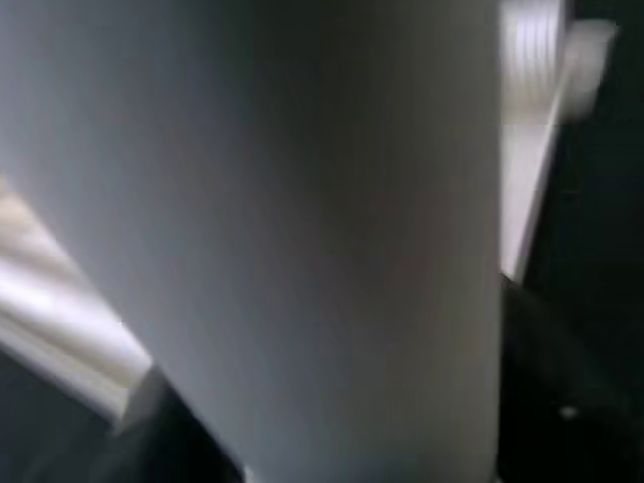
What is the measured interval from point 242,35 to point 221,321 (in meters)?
0.034

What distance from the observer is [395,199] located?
4.8cm

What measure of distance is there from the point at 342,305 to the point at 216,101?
28mm

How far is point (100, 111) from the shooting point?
4.1 cm

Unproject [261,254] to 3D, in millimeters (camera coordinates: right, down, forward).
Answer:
(-7, 2, 49)

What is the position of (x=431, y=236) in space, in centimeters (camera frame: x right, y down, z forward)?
(1.3, -0.1, 5.1)

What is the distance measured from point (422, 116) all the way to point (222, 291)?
31mm

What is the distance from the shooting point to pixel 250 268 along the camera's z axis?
1.95 inches

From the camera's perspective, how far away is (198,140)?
0.042 meters

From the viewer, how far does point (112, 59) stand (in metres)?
0.039

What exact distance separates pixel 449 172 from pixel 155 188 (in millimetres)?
33

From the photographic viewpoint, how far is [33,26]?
0.037 m

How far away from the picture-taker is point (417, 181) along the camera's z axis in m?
0.048

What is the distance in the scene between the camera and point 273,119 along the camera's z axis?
0.042 metres

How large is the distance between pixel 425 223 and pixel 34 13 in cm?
4.4

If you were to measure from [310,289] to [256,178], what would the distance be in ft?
0.051

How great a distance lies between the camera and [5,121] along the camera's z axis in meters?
0.044

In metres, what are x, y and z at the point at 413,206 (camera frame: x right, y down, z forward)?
(0.011, -0.004, 0.049)
